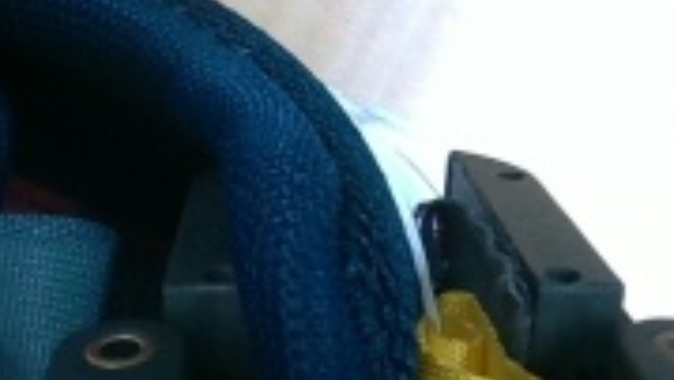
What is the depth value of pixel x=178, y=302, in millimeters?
83 mm.
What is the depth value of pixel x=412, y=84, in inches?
7.2 in.
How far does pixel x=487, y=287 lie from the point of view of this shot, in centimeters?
9.4 cm.
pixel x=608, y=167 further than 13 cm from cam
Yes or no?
Yes.
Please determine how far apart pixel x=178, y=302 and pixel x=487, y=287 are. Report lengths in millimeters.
35 mm.
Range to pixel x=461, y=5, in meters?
0.184 m.
